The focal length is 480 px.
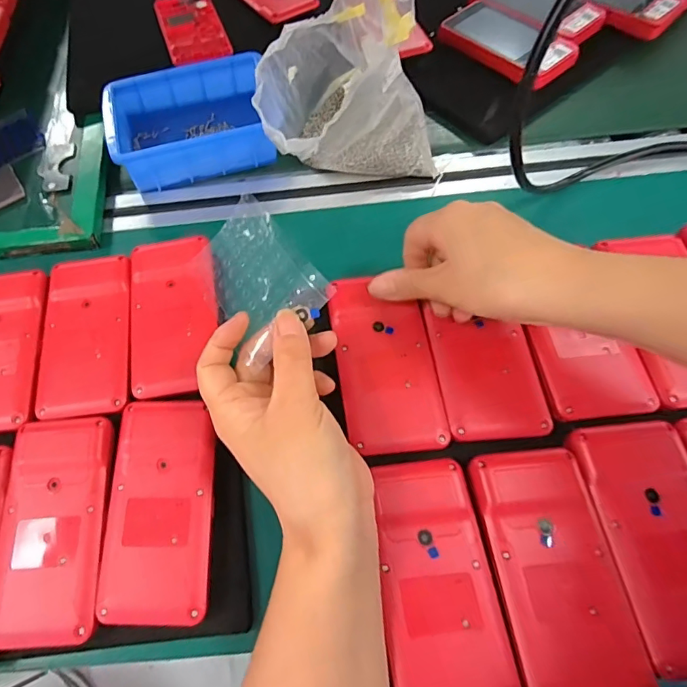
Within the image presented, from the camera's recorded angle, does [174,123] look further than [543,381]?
Yes

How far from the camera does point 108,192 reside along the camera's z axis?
39.7cm

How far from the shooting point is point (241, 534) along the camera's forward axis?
0.30 m

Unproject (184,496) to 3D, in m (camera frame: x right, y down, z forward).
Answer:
(-0.096, 0.090, 0.289)

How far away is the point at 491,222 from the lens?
277mm

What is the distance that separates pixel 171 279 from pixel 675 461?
334 millimetres

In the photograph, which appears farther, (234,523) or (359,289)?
(359,289)

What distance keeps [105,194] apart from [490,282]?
329 mm

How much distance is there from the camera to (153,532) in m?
0.28

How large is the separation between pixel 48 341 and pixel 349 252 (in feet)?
0.81

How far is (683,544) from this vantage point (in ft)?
1.01

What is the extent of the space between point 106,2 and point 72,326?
0.63 meters

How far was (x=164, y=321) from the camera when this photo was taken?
1.077ft

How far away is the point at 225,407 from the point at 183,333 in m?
0.09

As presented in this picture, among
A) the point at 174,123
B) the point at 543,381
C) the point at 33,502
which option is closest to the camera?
the point at 33,502

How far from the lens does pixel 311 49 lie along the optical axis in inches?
14.48

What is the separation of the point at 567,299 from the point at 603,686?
0.623 ft

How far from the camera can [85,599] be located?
270 mm

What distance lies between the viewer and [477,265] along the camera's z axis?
274 millimetres

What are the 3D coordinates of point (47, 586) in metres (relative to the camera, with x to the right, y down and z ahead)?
(-0.168, 0.136, 0.269)

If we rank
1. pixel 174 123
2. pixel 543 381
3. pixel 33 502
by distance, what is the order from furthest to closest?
pixel 174 123
pixel 543 381
pixel 33 502

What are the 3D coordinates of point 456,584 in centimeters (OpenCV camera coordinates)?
(5.7, 12.5, 28.9)
